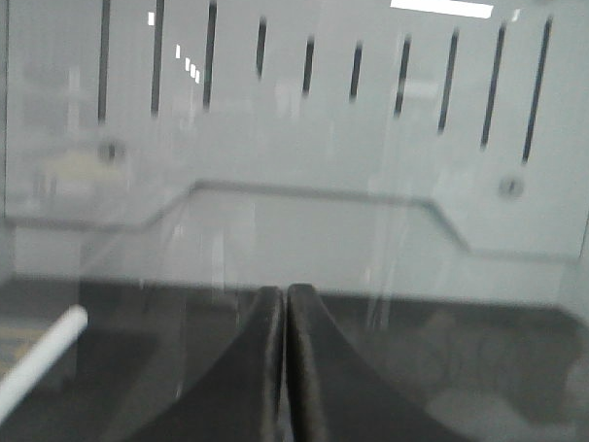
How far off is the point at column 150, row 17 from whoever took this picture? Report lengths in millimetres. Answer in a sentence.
The point at column 150, row 17 sits about 885 millimetres away.

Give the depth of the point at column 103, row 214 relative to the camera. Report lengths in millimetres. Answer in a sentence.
That's 962 millimetres.

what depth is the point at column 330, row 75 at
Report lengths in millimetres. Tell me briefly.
Roughly 956 millimetres.

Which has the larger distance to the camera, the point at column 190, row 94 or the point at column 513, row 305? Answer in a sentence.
It's the point at column 513, row 305.

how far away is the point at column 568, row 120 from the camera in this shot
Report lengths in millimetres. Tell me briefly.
Somewhere near 1044 millimetres.

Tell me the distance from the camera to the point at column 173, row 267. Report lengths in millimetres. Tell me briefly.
About 1027 millimetres from the camera.

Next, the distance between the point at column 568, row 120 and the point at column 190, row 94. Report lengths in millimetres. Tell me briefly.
~810 millimetres

